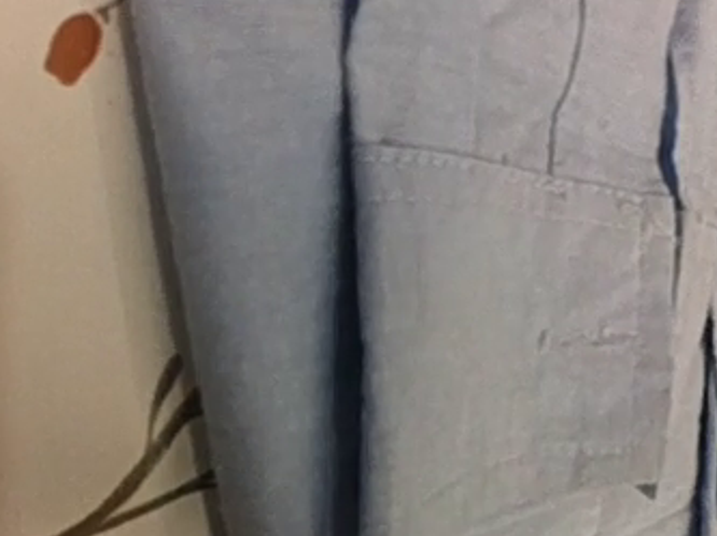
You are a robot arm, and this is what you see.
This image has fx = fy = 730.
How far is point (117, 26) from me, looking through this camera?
Estimated at 7.6 cm.

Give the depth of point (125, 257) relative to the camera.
8.0 cm, roughly.

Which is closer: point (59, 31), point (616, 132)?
Closer: point (59, 31)

